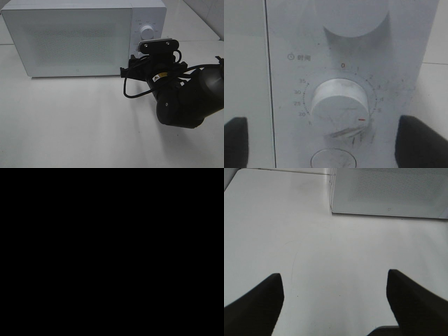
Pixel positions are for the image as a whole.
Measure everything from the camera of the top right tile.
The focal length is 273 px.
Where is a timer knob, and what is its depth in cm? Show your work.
Location: (340, 105)
Opposite edges: (310, 110), (368, 104)
Apparent size = √((368 - 310)² + (110 - 104)²) = 58 px
Physical size ≈ 3.6 cm
Depth = focal length · physical size / apparent size = 273 · 3.6 / 58 = 16.9 cm
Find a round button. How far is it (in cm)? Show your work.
Location: (333, 164)
Opposite edges: (310, 164), (356, 164)
Apparent size = 356 - 310 = 46 px
Physical size ≈ 3.6 cm
Depth = focal length · physical size / apparent size = 273 · 3.6 / 46 = 21.4 cm
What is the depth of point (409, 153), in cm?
10.6
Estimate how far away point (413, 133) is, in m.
0.10
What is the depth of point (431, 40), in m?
0.54
